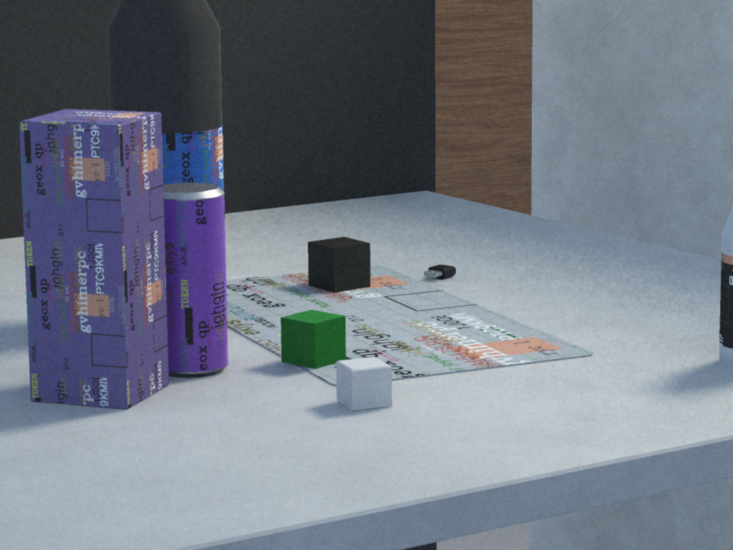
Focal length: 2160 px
Operator: Distance of the box located at [94, 257] from the lens (metres)? Number only.
Robot: 1.45
Operator: Is pixel [226, 169] farther from the camera than the plug located at [440, 271]?
Robot: Yep
Operator: The block located at [313, 339] or pixel [22, 81], which one's closer?
Robot: block located at [313, 339]
Operator: which one is more distant pixel [356, 187] or pixel [109, 339]
Robot: pixel [356, 187]
Operator: How distant is the block located at [313, 339] from the plug located at [440, 271] (metres)? Number only.
Robot: 0.33
